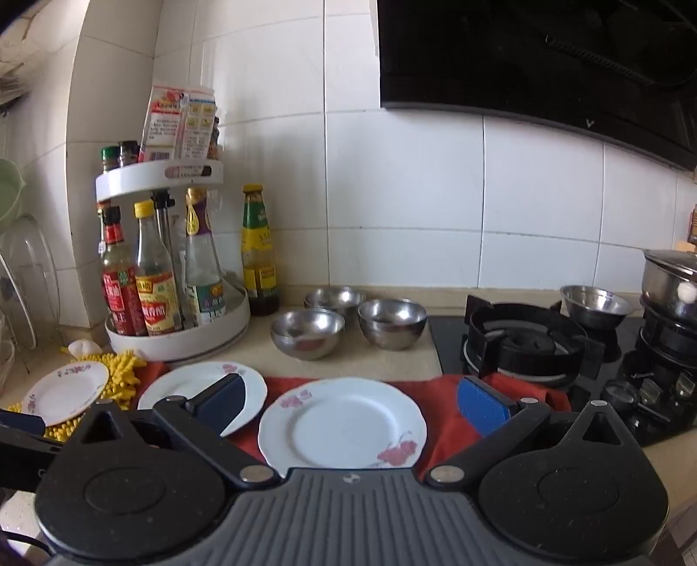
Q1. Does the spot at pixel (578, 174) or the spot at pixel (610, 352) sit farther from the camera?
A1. the spot at pixel (578, 174)

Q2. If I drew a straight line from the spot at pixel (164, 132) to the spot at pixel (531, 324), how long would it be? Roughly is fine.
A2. about 68 cm

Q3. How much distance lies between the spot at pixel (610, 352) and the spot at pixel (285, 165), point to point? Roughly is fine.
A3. about 73 cm

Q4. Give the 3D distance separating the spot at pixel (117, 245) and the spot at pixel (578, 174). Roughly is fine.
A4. about 91 cm

